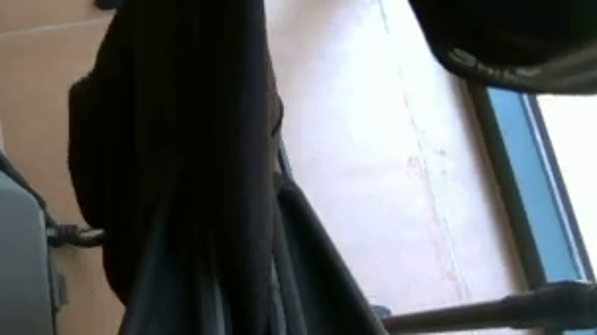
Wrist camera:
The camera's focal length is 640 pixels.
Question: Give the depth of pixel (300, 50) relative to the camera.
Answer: 134 centimetres

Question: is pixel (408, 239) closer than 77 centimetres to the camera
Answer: no

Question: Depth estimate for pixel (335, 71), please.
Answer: 134 centimetres

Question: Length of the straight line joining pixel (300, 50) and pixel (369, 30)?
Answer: 15 centimetres

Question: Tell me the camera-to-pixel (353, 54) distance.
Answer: 136 centimetres

